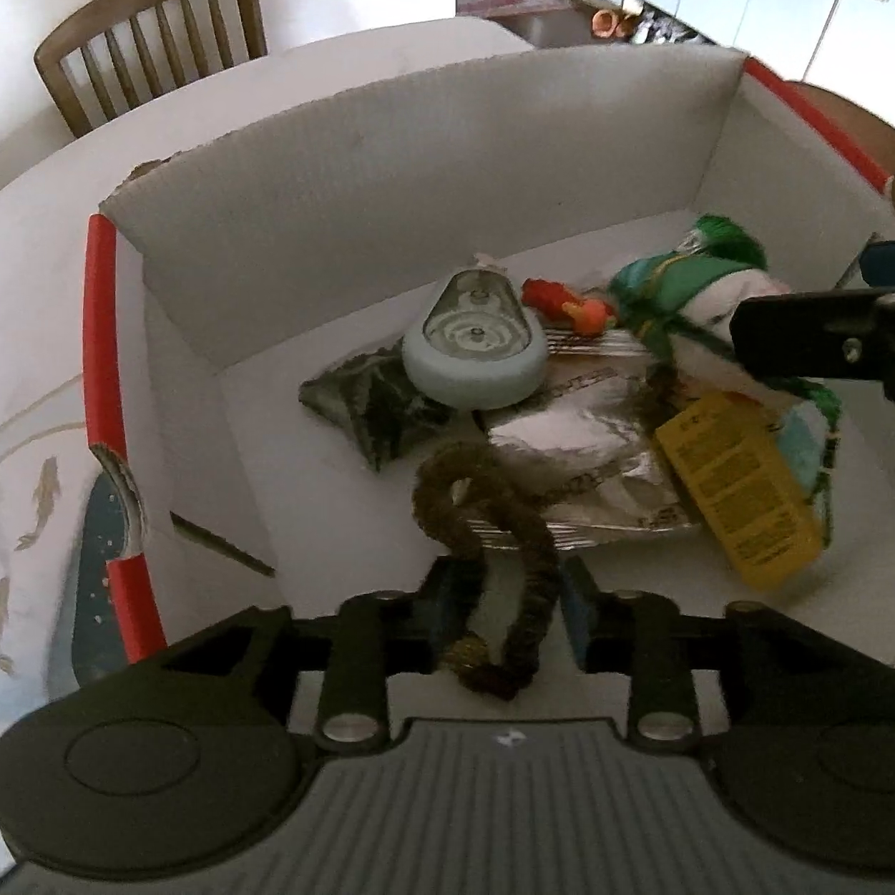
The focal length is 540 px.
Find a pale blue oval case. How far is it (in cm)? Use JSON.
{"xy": [476, 348], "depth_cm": 16.4}
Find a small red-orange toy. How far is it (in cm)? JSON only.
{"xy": [565, 302], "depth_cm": 19.3}
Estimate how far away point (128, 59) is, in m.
0.634
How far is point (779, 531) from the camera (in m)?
0.159
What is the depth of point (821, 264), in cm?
21.0
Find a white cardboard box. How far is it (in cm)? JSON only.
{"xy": [408, 202], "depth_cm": 19.4}
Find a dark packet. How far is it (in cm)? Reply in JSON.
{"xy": [372, 402], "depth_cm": 17.3}
